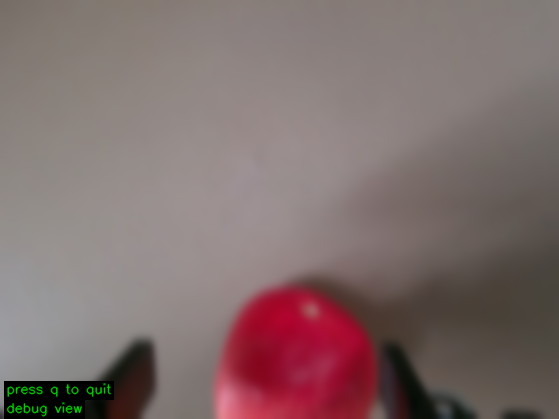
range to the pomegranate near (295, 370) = 14.9 centimetres.
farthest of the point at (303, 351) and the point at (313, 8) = The point at (313, 8).
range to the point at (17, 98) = 25.4 centimetres.
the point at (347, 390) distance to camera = 15.1 centimetres.
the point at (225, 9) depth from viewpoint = 21.1 centimetres.
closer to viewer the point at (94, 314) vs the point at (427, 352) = The point at (427, 352).
